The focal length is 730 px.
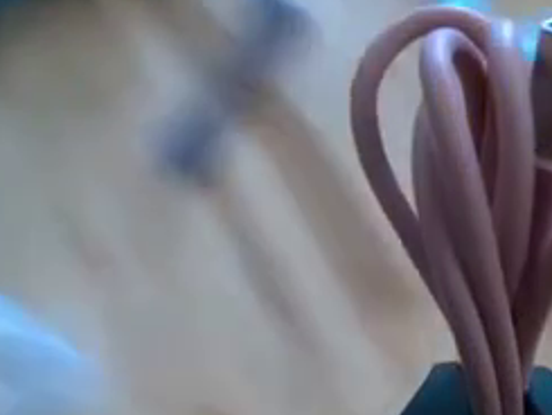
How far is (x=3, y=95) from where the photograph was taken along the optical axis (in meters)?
0.660

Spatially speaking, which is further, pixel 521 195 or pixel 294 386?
pixel 294 386

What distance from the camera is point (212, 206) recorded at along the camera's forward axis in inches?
20.33

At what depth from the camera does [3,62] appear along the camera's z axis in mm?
676

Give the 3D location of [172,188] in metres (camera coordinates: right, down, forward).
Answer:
(-0.069, -0.012, 0.539)

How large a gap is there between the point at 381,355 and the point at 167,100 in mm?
264

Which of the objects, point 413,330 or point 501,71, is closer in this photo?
point 501,71

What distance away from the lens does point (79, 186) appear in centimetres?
58.1

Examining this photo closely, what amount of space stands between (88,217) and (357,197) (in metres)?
0.210

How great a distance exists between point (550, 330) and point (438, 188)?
0.323 metres

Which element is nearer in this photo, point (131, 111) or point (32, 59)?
point (131, 111)

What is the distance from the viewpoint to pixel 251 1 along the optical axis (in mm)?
570

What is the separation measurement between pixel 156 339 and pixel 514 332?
1.398 ft

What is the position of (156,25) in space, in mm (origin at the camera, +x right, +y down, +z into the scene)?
(-87, -139, 608)

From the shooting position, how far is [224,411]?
45.4 centimetres

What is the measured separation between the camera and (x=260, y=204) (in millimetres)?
499

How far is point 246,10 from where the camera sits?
1.869ft
